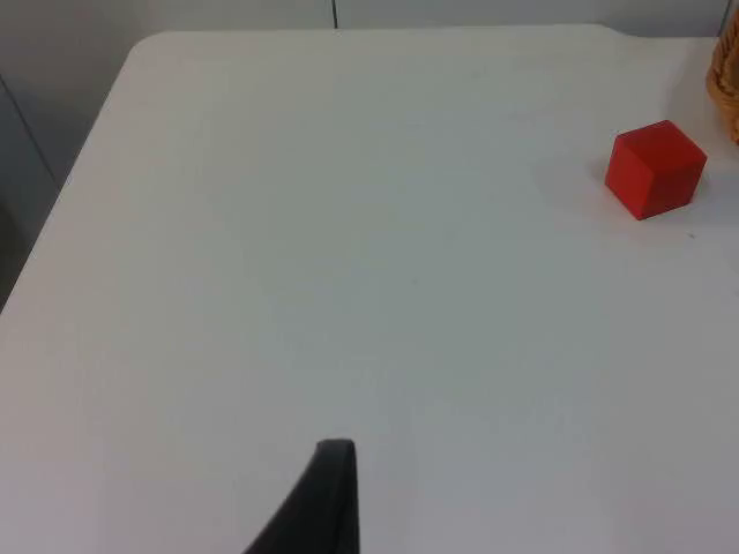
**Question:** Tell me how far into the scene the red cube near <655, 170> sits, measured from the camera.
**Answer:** ~51.0 cm

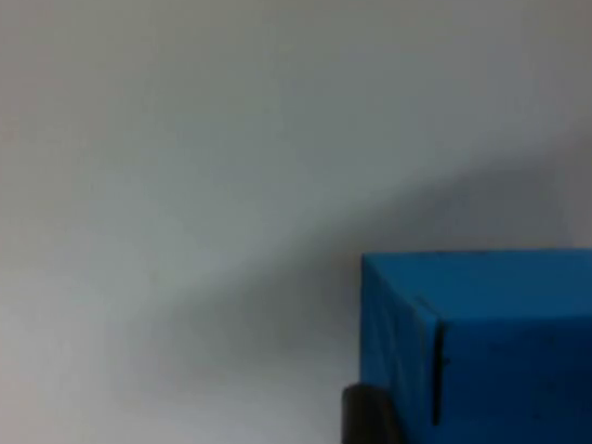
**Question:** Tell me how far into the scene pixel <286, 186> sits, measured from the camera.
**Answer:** ~12.8 cm

